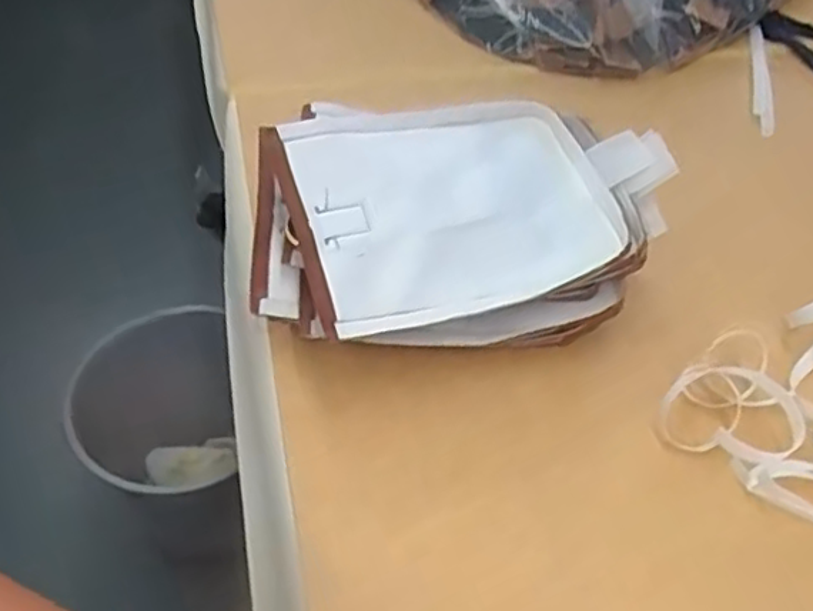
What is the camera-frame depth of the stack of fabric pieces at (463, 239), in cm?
46.7
